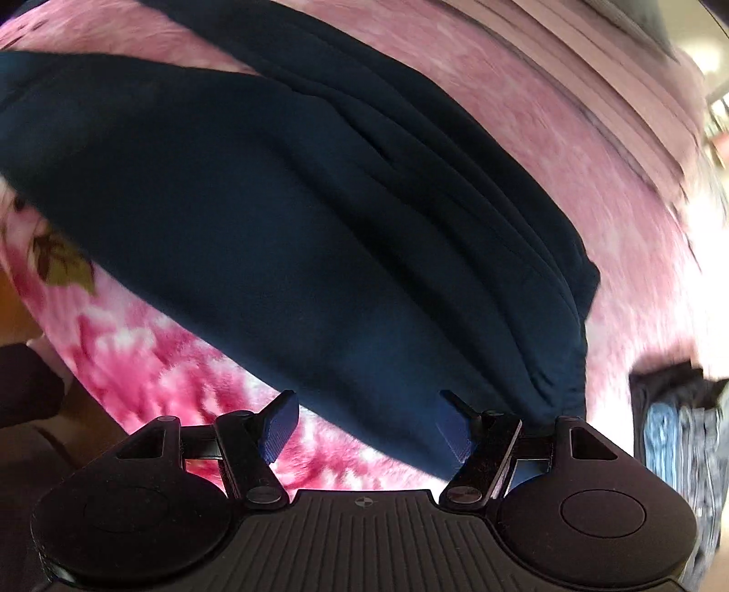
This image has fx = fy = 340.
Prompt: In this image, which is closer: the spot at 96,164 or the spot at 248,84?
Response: the spot at 96,164

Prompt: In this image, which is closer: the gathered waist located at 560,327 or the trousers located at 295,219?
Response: the trousers

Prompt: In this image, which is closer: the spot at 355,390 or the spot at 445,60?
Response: the spot at 355,390

